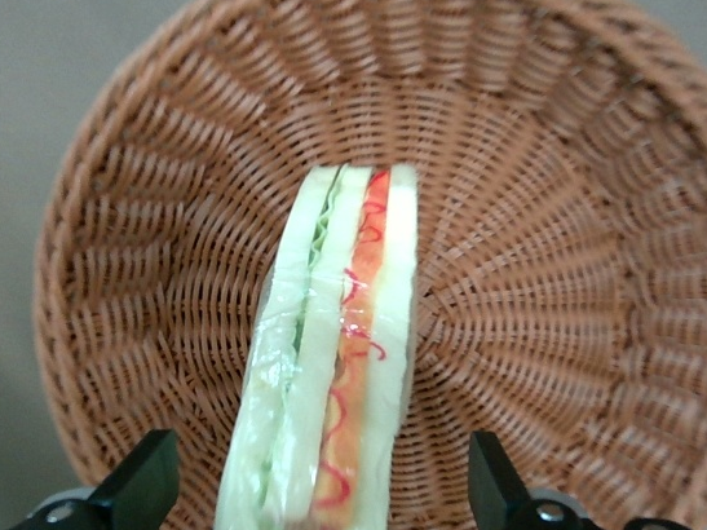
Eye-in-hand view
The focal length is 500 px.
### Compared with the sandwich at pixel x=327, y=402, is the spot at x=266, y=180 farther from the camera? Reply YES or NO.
YES.

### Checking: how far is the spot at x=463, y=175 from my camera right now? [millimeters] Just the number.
232

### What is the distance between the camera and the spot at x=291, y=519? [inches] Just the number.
5.2

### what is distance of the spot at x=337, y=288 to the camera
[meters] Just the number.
0.174

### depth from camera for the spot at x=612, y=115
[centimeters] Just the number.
20.5

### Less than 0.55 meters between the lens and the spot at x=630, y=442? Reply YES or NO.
YES.

